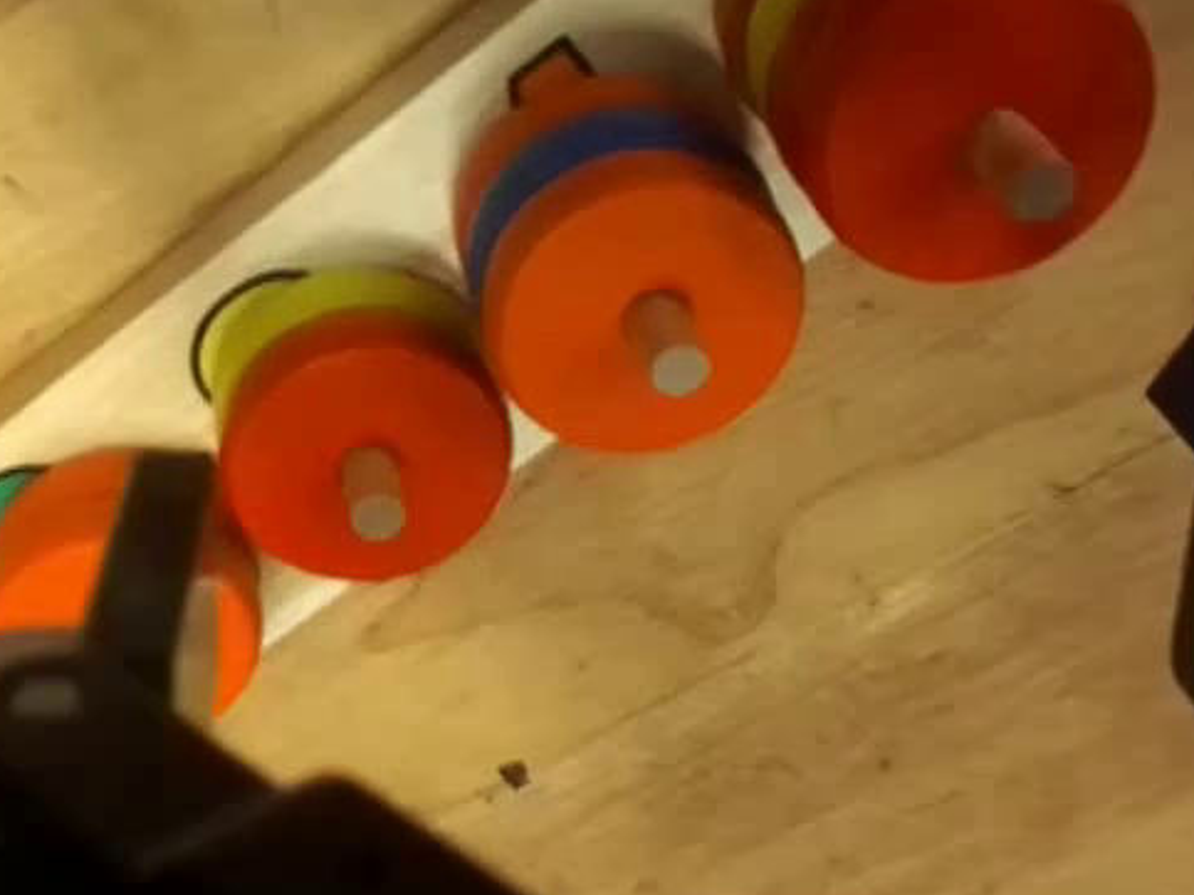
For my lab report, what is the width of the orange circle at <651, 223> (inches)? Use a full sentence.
A grasp on the orange circle at <651, 223> requires a jaw opening of about 1.5 inches.

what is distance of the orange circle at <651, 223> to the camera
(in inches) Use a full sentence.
The estimated depth of the orange circle at <651, 223> from the camera is 8.0 inches.

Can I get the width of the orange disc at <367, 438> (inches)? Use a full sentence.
The width of the orange disc at <367, 438> is 1.4 inches.

